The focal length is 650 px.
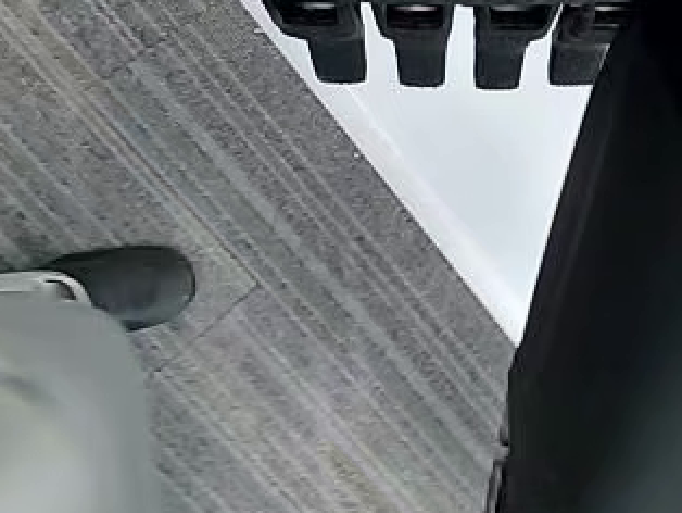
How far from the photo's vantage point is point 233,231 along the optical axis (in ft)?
2.048

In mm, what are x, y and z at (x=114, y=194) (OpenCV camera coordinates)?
(-187, -55, 599)

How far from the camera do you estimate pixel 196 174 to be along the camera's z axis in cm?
61.0

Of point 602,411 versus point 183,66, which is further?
point 183,66

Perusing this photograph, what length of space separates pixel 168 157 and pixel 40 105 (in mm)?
102

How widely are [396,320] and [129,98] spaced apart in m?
0.317

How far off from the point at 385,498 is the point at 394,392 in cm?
10.7

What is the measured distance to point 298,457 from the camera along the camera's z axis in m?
0.660

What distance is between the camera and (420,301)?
66.5cm

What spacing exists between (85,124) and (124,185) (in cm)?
5.8

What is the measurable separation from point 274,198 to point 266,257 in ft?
0.182

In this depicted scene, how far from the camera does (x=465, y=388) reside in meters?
0.688

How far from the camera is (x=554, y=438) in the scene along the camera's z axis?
2.07 inches

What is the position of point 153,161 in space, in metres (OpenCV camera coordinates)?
(-0.158, -0.084, 0.601)

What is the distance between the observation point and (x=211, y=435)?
64.4 centimetres

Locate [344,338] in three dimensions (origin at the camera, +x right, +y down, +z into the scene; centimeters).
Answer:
(0.7, 7.9, 65.6)

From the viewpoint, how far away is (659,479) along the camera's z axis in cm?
4.6

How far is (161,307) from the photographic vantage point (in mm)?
605

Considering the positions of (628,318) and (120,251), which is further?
(120,251)

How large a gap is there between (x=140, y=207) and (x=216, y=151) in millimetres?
79

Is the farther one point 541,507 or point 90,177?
point 90,177
